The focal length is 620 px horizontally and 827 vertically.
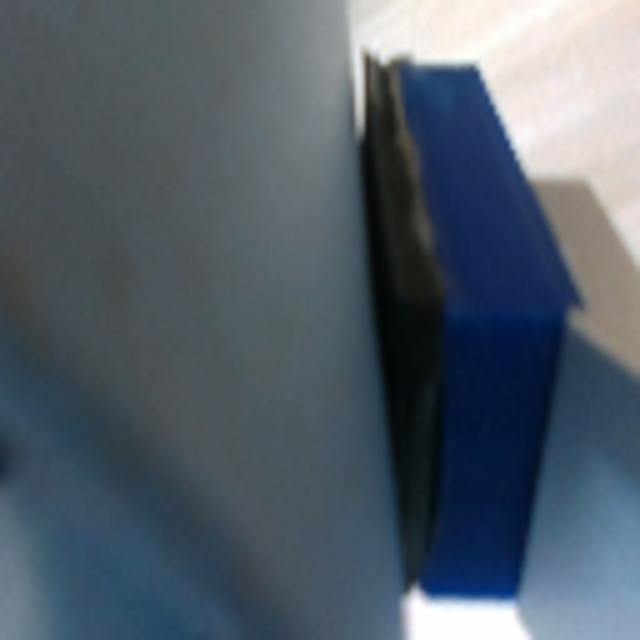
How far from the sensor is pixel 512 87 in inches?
5.25

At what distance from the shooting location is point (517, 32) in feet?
0.420

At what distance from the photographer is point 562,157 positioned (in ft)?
0.461

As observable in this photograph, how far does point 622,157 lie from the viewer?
14.1 cm

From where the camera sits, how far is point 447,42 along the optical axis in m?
0.129

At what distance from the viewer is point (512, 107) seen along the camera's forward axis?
13.5 centimetres

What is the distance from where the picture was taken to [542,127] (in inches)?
5.40

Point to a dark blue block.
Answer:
(502, 327)
